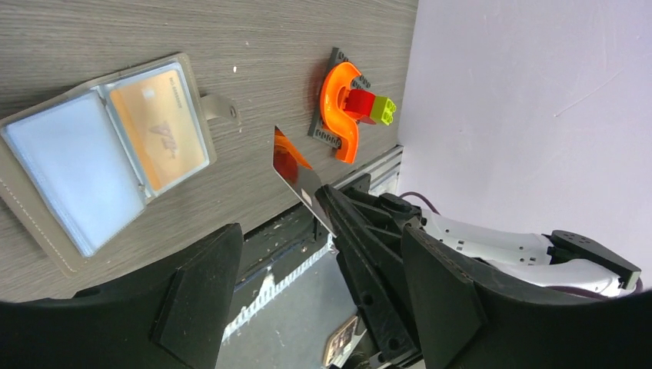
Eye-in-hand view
Input: If the camera turned toward the orange credit card at column 150, row 101 and badly overshot, from which edge of the view would the orange credit card at column 150, row 101 leave, left or right?
Output: Right.
Input: If this photo were placed immediately to the right of another photo, would the orange credit card at column 150, row 101 be closer to the join than to this photo's outer edge?
Output: Yes.
Input: Sorting the image centre and the card holder at column 111, row 142 by x descending, which comes first, the centre or the object?
Output: The centre.
